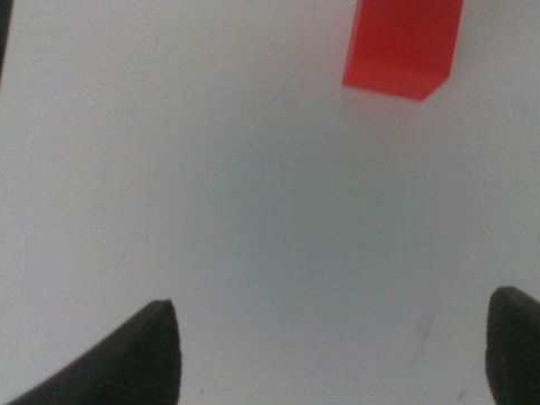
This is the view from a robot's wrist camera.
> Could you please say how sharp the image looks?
Slightly soft and blurry.
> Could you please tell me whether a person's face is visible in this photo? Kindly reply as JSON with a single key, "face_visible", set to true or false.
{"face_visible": false}
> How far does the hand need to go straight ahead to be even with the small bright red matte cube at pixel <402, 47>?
0.160 m
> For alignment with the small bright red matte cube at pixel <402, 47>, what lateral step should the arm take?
0.036 m to the right
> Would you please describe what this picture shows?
A red block rests on a pale, lightly marked surface, with dark gripper fingers at the lower left and lower right corners.
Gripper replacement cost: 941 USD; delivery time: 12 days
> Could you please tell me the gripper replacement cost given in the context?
941 USD
